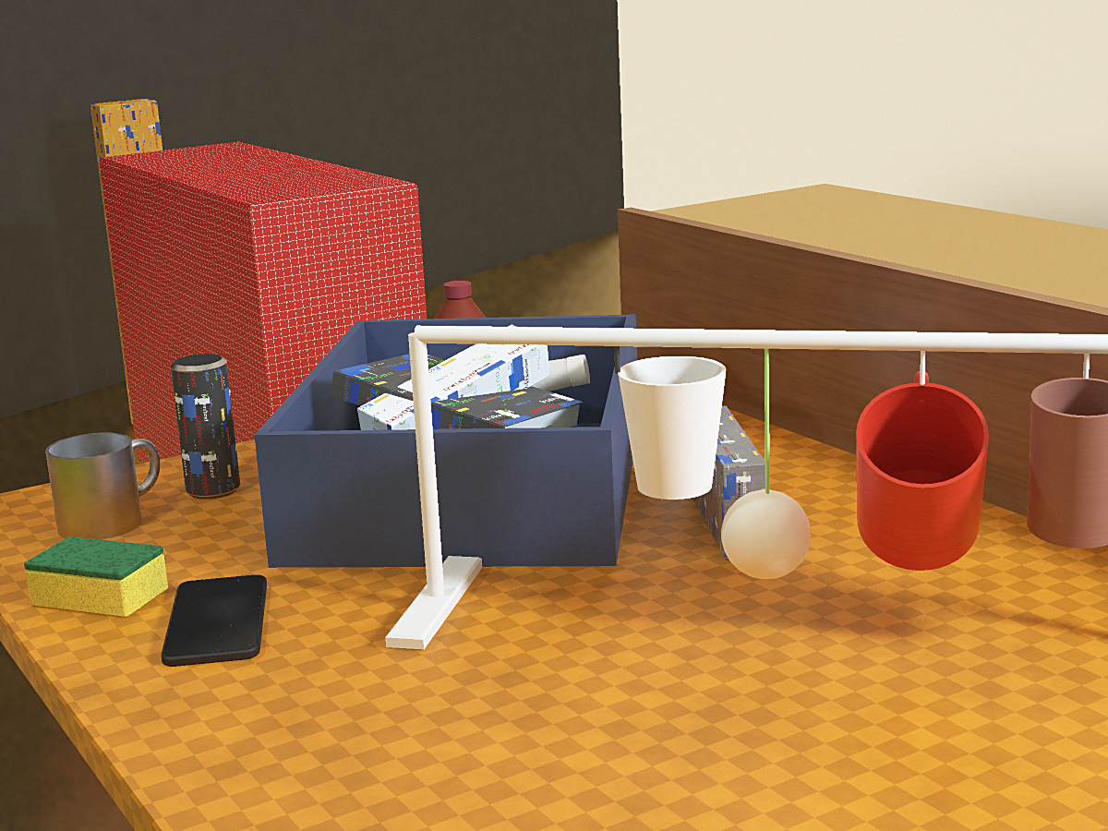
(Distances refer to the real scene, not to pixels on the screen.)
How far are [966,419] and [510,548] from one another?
1.340 ft

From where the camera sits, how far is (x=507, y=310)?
17.666ft

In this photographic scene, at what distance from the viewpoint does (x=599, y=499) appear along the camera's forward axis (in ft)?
4.351

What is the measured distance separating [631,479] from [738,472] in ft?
0.790

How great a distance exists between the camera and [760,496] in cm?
118.0

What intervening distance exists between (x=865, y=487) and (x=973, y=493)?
7.4 cm

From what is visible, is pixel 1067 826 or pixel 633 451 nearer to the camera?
pixel 1067 826

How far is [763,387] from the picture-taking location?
5.736ft

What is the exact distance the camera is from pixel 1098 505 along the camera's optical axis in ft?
3.521

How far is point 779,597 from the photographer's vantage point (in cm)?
126.5

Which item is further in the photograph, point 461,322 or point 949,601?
point 461,322

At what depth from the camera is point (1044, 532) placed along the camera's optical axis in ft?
3.601

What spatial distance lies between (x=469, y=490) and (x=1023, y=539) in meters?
0.472

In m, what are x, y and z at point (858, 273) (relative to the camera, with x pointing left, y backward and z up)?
(-0.301, -1.581, 0.140)

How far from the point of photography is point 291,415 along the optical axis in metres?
1.419

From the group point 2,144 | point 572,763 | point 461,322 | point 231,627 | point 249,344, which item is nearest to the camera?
point 572,763

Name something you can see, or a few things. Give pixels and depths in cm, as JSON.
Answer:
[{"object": "ball", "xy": [765, 534], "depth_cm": 116.2}, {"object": "sponge", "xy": [96, 576], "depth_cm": 128.2}]

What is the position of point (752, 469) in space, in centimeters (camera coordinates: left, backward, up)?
(-16.4, -132.1, -4.5)
